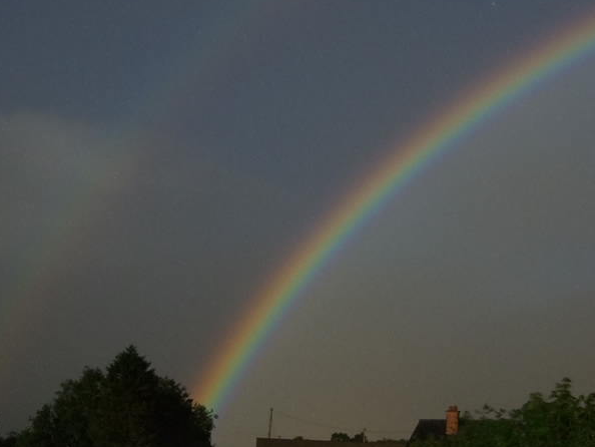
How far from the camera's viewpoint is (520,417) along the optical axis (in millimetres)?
19453

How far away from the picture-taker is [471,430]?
71.8 ft

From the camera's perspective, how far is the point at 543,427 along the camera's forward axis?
18094 millimetres

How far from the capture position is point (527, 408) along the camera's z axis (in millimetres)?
19042

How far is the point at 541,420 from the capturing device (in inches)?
721

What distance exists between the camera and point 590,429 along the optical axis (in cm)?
1748

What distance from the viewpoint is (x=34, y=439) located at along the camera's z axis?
51329 millimetres

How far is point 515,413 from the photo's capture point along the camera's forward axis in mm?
19581

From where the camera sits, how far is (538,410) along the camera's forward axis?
1859 cm
